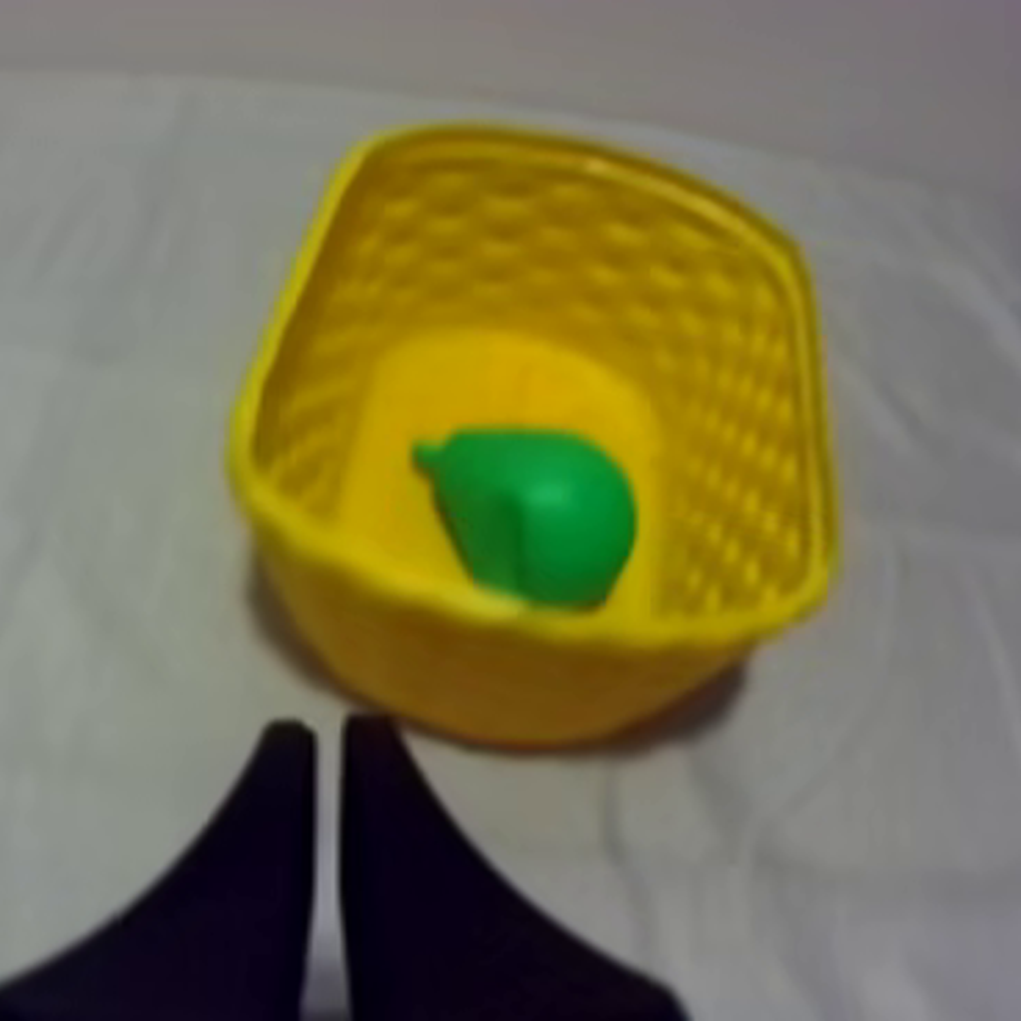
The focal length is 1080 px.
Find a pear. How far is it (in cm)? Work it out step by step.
Pixel: (538, 504)
Endpoints: (444, 518), (635, 518)
Apparent span = 635 - 444 = 191 px
Actual span: about 7.1 cm
Depth = focal length * actual span / apparent span = 1080 * 7.1 / 191 = 40.1 cm
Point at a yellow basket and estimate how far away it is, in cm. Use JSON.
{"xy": [538, 286], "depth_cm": 44.5}
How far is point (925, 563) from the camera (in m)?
0.420
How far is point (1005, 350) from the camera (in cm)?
50.4
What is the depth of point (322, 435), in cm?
40.3
